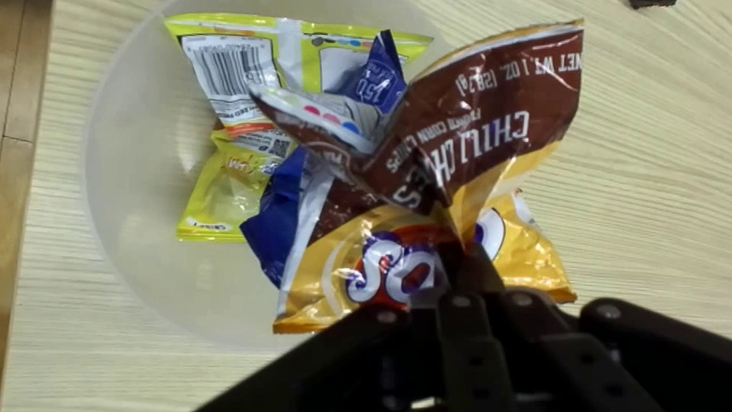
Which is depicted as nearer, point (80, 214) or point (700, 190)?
point (80, 214)

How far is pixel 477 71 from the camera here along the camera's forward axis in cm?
14.7

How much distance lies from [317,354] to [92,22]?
258 mm

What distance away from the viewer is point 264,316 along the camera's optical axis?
1.071 feet

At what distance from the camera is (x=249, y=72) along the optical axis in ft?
0.850

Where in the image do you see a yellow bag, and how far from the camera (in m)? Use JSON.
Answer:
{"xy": [208, 201], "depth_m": 0.310}

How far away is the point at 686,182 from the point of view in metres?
0.541

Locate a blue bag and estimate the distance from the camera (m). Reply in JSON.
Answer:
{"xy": [279, 219], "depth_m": 0.258}

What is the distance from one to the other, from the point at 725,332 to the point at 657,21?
45.8 cm

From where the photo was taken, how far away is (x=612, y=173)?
492mm

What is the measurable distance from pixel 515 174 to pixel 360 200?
47mm

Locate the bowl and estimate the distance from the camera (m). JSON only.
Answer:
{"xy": [133, 181], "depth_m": 0.309}

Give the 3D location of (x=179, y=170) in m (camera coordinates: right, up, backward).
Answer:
(-0.115, 0.021, -0.329)

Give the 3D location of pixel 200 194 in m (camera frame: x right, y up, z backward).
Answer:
(-0.097, 0.007, -0.313)

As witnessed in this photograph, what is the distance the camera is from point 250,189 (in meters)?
0.295

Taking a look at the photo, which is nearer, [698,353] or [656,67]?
[698,353]

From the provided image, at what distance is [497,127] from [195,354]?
314 millimetres

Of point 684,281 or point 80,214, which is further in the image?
point 684,281

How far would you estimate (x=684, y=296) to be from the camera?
62.2 centimetres

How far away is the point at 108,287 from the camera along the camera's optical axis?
1.113ft
